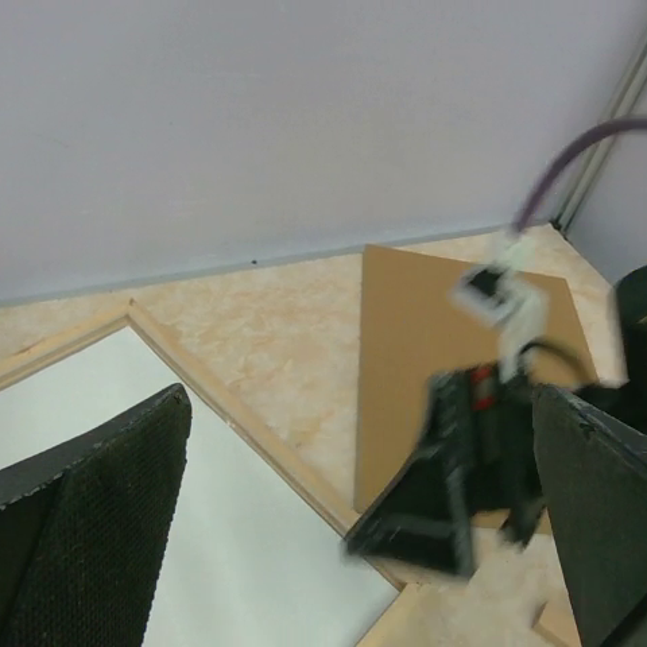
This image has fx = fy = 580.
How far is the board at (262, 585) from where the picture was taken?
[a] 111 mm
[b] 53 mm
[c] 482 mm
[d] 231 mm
c
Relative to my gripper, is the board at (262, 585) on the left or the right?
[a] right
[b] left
b
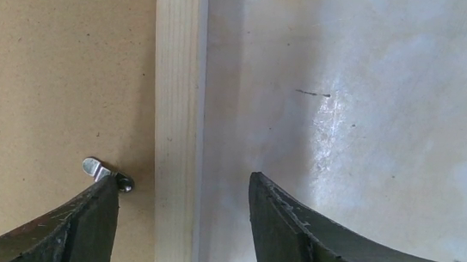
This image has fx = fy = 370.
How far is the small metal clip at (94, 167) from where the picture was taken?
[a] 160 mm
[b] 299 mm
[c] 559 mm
a
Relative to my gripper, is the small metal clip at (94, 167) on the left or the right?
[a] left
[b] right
a
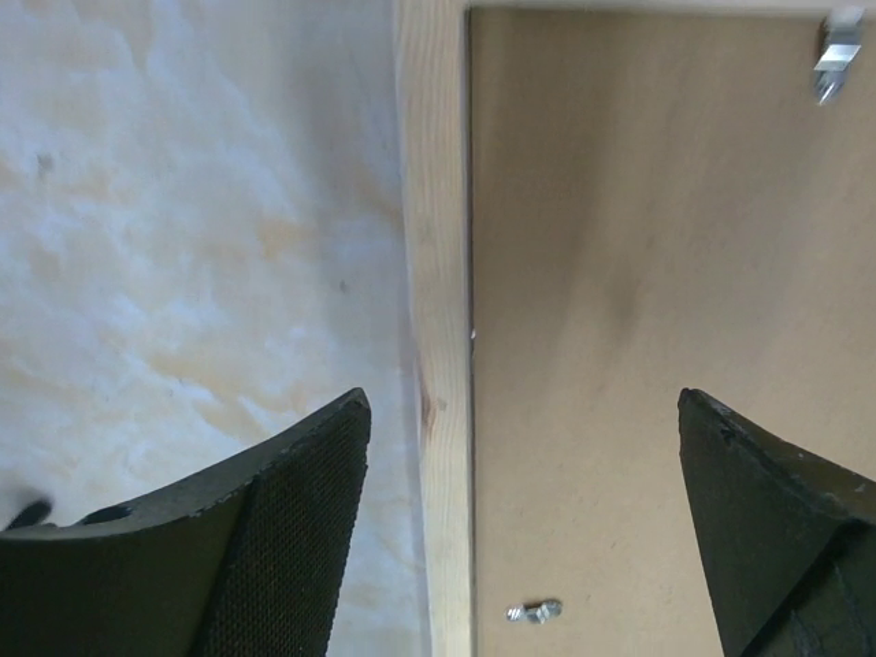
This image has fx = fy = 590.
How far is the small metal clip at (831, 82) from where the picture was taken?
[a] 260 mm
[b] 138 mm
b
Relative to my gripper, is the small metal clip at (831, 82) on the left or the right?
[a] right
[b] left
a
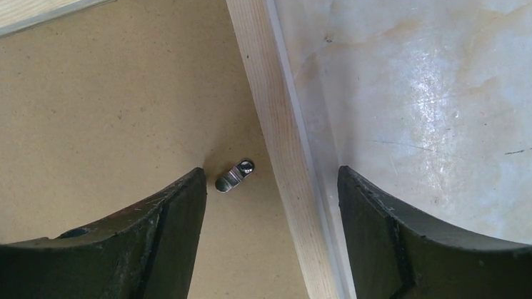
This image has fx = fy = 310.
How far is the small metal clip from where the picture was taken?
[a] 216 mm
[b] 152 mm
b
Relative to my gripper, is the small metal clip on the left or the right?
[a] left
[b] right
a
